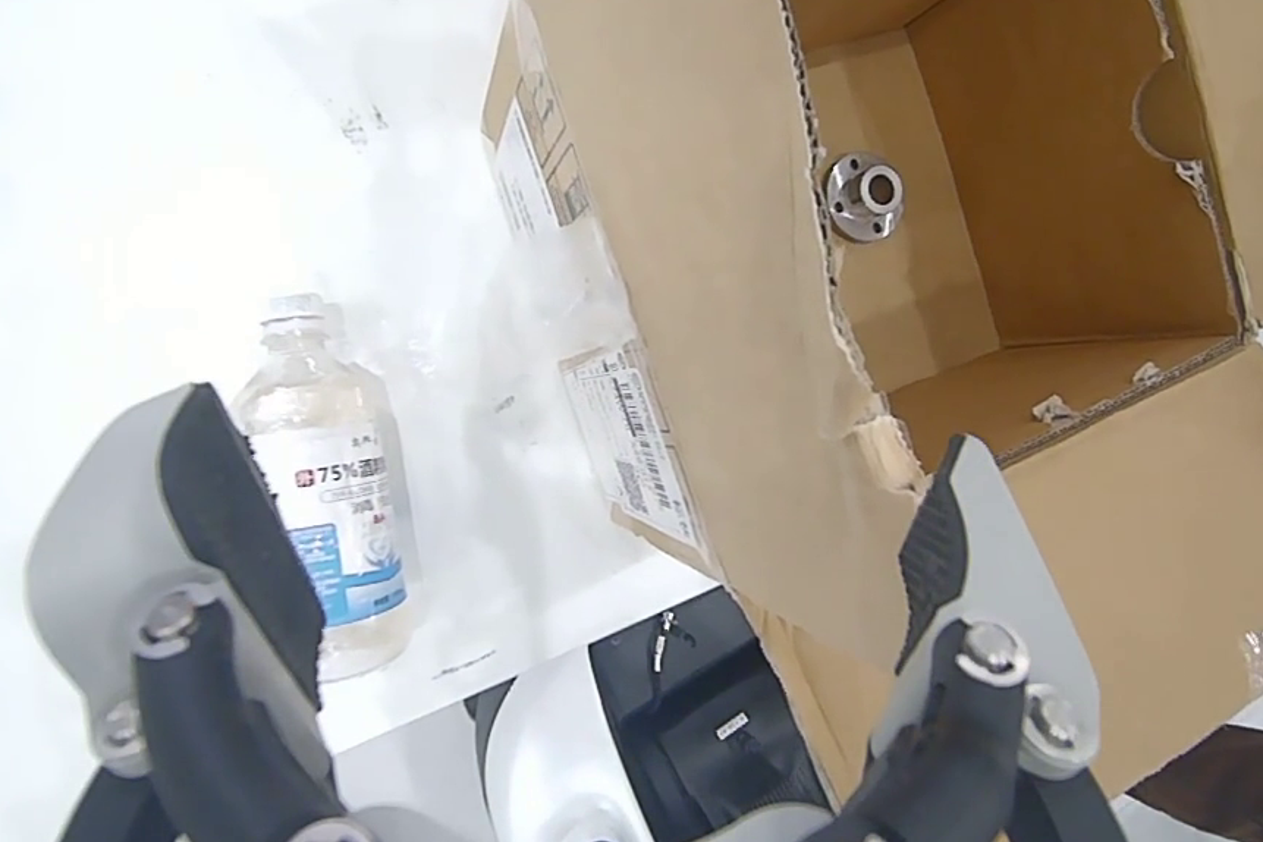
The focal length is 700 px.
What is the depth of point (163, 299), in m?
0.348
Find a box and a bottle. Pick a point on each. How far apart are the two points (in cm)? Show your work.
Box: at (1106, 71), depth ~ 35.1 cm
Bottle: at (317, 415), depth ~ 32.2 cm
Gap across the image ~ 43.6 cm
Depth gap = 35.1 - 32.2 = 2.9 cm
Total distance = sqrt(gap across the image**2 + depth gap**2) = sqrt(43.6**2 + 2.9**2) = 43.7 cm
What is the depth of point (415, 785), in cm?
88.6
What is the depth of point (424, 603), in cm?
38.4
